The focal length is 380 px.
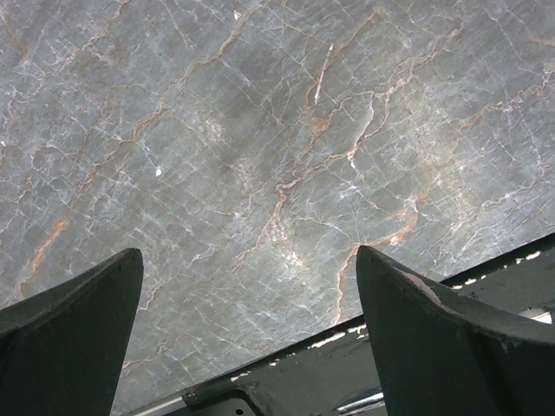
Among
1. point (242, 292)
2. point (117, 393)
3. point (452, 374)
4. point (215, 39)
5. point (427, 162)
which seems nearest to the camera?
point (452, 374)

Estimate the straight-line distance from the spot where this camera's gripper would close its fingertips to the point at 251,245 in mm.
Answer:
109

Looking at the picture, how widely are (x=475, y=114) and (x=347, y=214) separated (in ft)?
0.31

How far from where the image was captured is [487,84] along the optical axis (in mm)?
220

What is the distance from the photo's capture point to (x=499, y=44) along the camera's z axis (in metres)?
0.21

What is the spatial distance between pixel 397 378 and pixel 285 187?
150 mm

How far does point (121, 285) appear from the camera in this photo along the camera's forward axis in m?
0.12

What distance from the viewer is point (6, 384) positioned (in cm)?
6.3

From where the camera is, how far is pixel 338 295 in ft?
0.88

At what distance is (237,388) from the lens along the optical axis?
0.30 metres

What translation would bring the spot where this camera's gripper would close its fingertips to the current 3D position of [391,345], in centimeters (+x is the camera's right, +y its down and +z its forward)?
(4.6, 2.2, -3.6)

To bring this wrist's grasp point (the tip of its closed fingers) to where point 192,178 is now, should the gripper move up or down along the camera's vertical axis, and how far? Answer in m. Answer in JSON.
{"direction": "up", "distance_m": 0.038}

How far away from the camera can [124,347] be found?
0.409ft

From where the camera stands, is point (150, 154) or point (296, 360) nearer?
point (150, 154)

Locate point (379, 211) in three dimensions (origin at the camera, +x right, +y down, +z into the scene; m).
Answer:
(0.065, 0.002, 0.247)

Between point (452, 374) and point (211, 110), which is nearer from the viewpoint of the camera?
point (452, 374)

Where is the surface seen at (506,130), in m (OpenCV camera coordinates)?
(0.134, -0.046, 0.228)

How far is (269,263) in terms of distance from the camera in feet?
0.86

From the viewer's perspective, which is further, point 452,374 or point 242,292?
point 242,292

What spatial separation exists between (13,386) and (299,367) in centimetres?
25.1

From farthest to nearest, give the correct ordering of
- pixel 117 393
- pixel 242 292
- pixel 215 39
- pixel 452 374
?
1. pixel 117 393
2. pixel 242 292
3. pixel 215 39
4. pixel 452 374

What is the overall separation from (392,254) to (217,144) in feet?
0.45

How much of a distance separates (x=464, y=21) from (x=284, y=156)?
0.12m

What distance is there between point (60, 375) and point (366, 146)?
198mm

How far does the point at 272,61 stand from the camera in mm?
217

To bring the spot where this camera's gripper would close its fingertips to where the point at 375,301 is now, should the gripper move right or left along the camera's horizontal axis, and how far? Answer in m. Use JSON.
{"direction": "right", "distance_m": 0.045}

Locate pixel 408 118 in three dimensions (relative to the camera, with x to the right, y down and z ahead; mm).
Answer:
(77, -53, 227)
